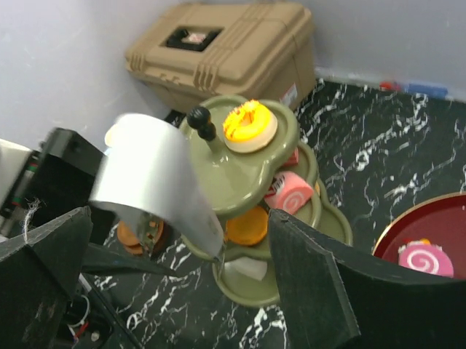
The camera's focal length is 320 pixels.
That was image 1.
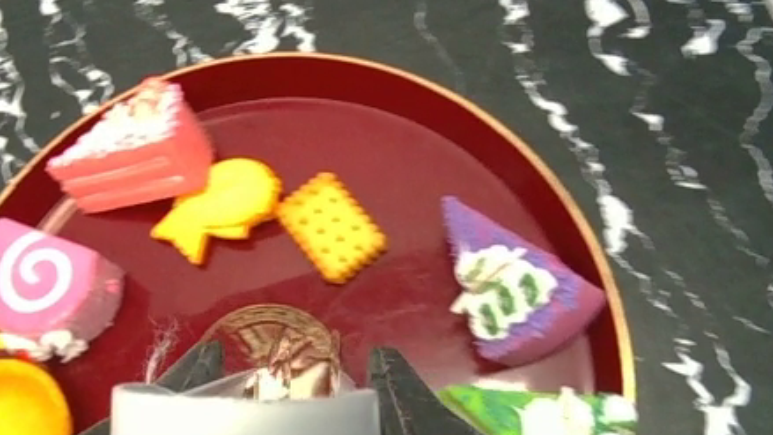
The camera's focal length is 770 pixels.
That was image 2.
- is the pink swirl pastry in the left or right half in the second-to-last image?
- Right
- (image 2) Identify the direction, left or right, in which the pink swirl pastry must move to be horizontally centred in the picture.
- Right
